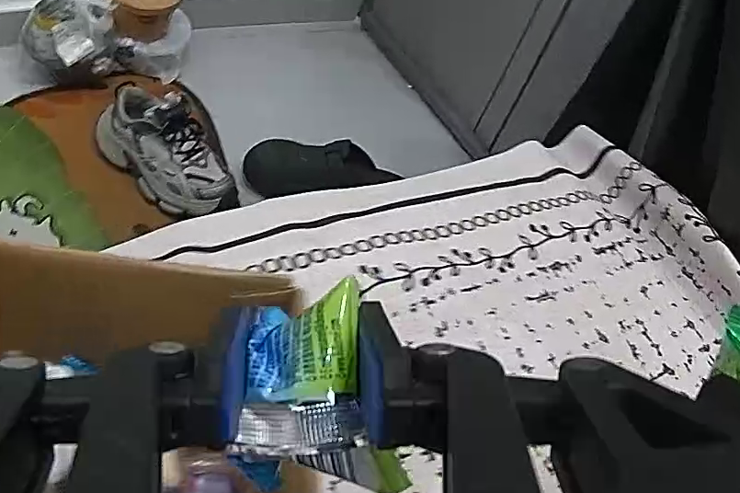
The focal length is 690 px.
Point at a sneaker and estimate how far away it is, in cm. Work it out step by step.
Pixel: (149, 136)
Opposite edges: (137, 178), (196, 119)
Span in pixels = √((196 − 137)² + (178 − 119)²) = 83 px
Actual span ≈ 12.5 cm
Depth = focal length × actual span / span in pixels = 690 × 12.5 / 83 = 103.9 cm
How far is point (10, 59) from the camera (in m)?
1.193
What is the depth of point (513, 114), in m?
1.258
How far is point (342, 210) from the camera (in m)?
0.463
